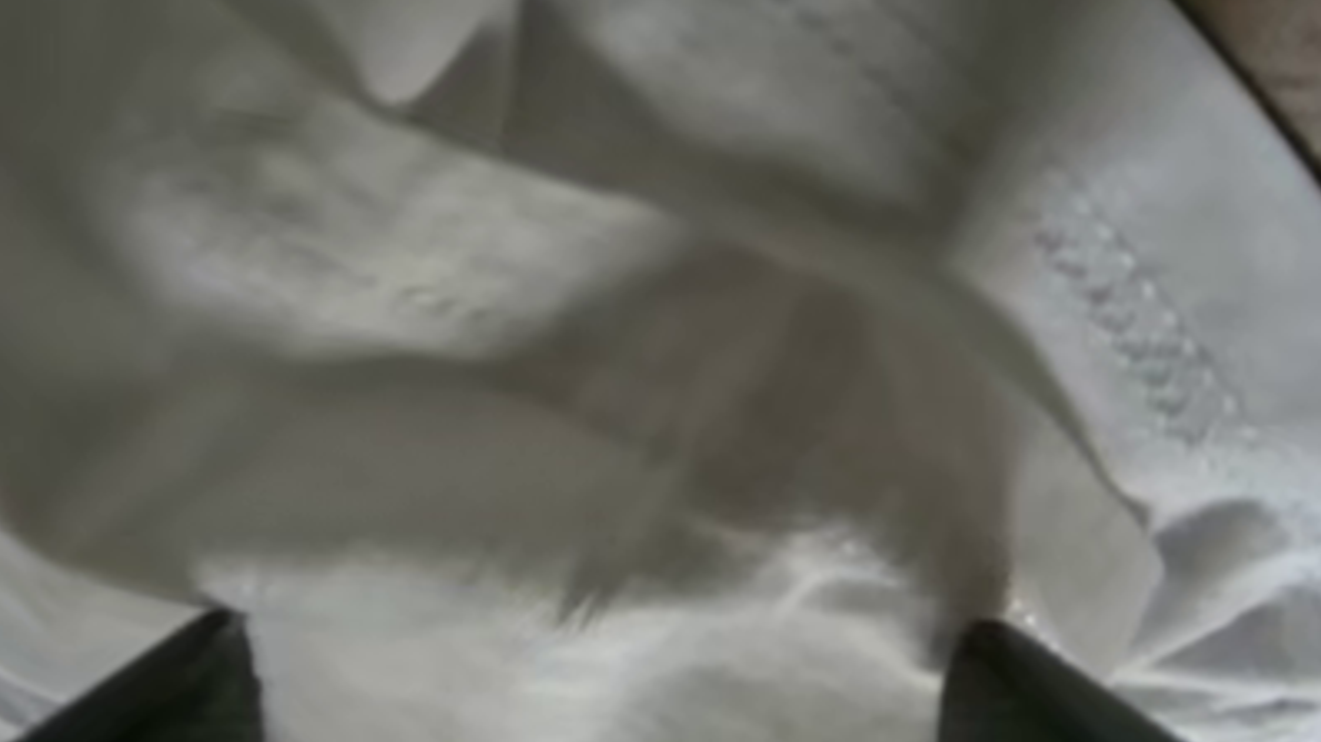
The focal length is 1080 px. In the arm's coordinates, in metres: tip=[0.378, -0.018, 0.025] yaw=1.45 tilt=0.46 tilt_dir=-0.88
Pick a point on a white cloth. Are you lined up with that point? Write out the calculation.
White cloth: at (420, 148)
Spot straight below the gripper: (678, 456)
Offset right in the image ≈ -0.027 m
Offset up in the image ≈ 0.030 m
Image right, in the arm's axes = (cos(yaw), sin(yaw)) = (cos(1.45), sin(1.45)) = (0.121, 0.993)
Image up, in the arm's axes = (-sin(yaw), cos(yaw)) = (-0.993, 0.121)
Move = offset right · image right + offset up · image up = -0.027 · (0.121, 0.993) + 0.030 · (-0.993, 0.121) = (-0.033, -0.023) m
Target = tip + move = (0.378, -0.018) + (-0.033, -0.023) = (0.345, -0.041) m
Distance to move = √((-0.033)² + (-0.023)²) = 0.040 m
Lined up (within 0.02 m)? 0.040 ≥ 0.02, so no
